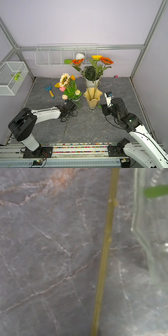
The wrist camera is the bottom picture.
I'd like the distance from the camera to the long green stem at (x=104, y=246).
A) 9.8 cm
B) 14.7 cm
C) 22.0 cm
D) 32.9 cm
A)
Let me know the depth of the point at (x=103, y=324).
A) 6.2 cm
B) 4.1 cm
C) 9.6 cm
C)
What's the z-distance of the point at (x=57, y=247) from the camera?
A) 9.7 cm
B) 3.2 cm
C) 5.6 cm
A)
